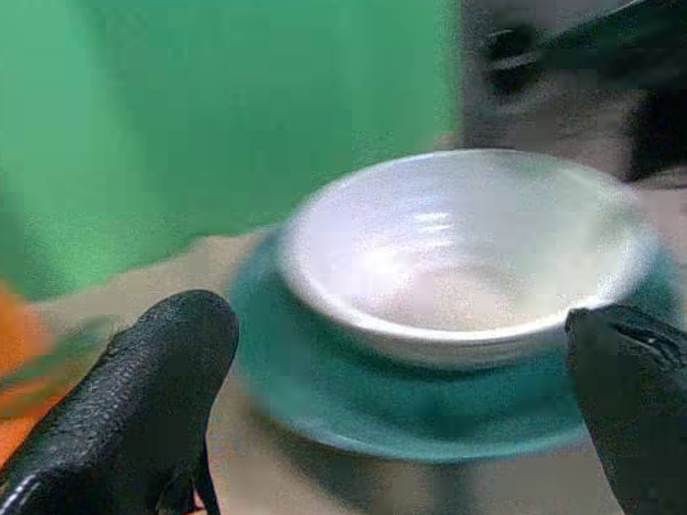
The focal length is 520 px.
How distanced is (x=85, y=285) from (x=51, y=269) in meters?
0.024

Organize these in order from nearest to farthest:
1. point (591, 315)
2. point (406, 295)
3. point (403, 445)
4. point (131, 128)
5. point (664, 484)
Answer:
point (664, 484) → point (591, 315) → point (403, 445) → point (406, 295) → point (131, 128)

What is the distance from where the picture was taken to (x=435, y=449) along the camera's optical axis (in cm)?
18.2

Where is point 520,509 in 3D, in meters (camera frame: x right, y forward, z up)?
(0.068, 0.195, -0.097)

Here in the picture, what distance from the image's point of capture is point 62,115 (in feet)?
1.060

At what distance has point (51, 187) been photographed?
33.8 cm

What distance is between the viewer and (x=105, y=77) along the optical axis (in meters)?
0.323

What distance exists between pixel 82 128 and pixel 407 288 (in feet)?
0.740

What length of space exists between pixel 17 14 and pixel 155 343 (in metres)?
0.304

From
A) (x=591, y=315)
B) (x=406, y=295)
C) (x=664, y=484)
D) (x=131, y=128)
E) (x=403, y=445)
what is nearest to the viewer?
(x=664, y=484)

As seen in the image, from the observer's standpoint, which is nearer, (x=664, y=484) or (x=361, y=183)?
(x=664, y=484)

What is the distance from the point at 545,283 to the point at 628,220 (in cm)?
4.8

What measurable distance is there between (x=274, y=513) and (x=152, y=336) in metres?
0.165

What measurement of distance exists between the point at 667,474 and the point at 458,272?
214mm

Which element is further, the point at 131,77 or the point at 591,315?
the point at 131,77

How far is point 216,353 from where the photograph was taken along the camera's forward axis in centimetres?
9.4

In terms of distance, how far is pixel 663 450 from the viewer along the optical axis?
0.069 metres

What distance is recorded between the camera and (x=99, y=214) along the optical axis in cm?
35.6

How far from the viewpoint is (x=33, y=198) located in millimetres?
337

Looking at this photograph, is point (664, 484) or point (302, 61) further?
point (302, 61)

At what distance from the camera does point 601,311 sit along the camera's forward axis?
9.2 cm

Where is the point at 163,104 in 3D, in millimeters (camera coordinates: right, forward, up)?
(-116, 341, 99)

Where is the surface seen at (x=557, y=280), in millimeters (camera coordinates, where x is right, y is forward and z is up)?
(98, 236, -11)
